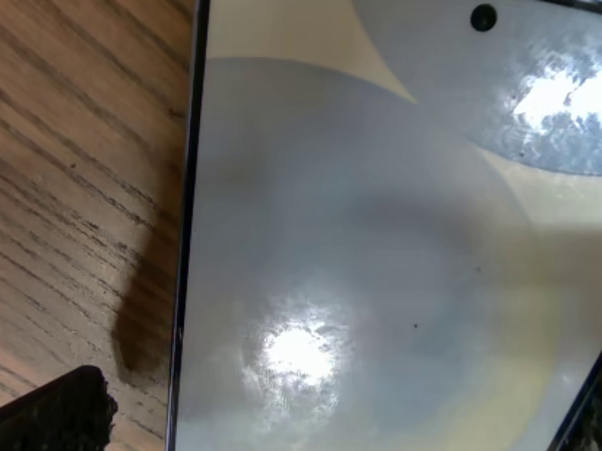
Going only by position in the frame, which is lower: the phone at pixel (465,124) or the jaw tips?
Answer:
the jaw tips
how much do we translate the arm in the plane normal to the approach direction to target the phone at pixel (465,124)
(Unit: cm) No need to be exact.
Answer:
right by 2 cm, up by 5 cm
